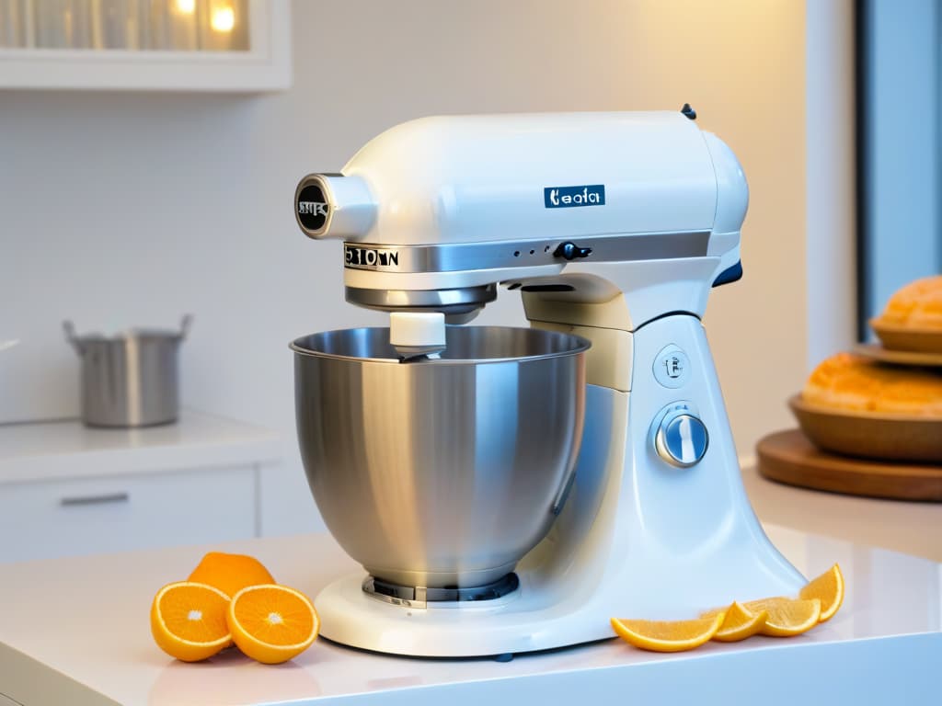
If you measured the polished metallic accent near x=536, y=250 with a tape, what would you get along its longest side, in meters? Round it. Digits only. 0.24
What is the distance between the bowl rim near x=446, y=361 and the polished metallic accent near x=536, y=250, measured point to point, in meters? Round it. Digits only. 0.11
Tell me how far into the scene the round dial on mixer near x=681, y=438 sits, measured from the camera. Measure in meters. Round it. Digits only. 1.47
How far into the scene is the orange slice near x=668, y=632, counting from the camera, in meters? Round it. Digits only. 1.39
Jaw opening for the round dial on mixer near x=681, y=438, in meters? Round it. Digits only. 0.04
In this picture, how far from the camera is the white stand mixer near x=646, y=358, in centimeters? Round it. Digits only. 147
